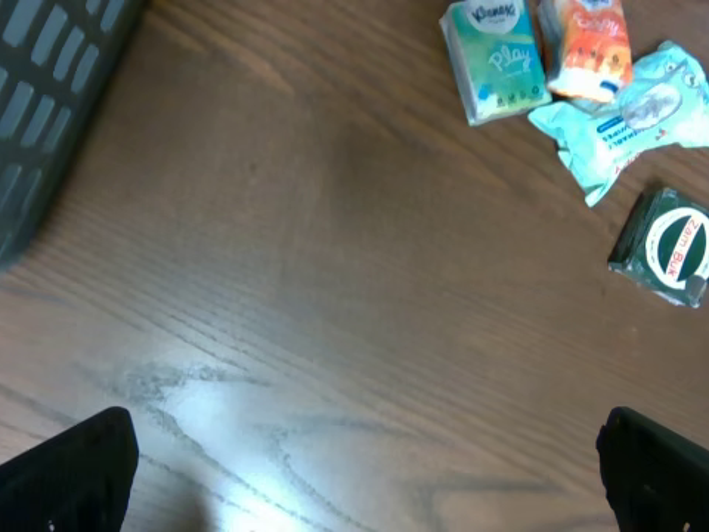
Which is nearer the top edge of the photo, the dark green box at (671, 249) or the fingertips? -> the dark green box at (671, 249)
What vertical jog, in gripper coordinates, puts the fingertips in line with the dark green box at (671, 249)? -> down by 6.0cm
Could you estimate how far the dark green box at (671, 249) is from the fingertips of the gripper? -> 31.4cm
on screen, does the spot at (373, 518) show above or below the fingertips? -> below
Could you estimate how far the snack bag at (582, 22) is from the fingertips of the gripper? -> 29.9cm
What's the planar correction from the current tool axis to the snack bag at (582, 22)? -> right by 13.3cm; up by 7.8cm
